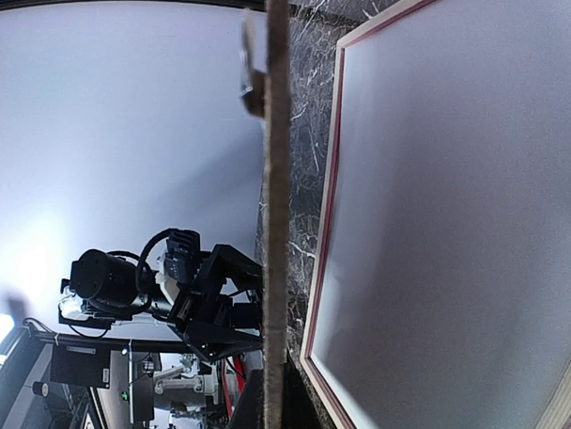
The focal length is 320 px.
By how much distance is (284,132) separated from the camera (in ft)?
0.207

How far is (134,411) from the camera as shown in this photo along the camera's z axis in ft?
3.075

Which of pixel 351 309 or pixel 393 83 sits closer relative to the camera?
pixel 393 83

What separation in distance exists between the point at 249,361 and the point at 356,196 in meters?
0.675

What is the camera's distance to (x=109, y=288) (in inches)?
11.59

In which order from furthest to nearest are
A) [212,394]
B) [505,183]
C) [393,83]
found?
[212,394] > [393,83] > [505,183]

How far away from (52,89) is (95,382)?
95.9 centimetres

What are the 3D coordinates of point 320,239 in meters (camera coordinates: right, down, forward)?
(0.048, 0.034, 0.434)

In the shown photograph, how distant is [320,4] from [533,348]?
1.777ft

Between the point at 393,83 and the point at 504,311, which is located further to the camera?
the point at 393,83

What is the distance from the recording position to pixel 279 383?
0.222 ft

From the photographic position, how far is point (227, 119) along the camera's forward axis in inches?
31.58

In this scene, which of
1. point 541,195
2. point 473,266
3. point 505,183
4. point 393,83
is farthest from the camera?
point 393,83

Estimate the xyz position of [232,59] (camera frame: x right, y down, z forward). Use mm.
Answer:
(-136, -405, 770)

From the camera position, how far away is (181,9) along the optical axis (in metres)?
0.705

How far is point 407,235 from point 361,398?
0.184 m

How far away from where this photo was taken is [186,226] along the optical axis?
2.728ft

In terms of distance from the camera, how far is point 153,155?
2.537ft

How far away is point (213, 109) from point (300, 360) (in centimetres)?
62.7

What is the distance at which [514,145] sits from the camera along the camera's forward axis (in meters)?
0.158

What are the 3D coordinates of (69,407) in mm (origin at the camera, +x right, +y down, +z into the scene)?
(-3060, 2771, 3302)

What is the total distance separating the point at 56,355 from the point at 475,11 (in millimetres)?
1314
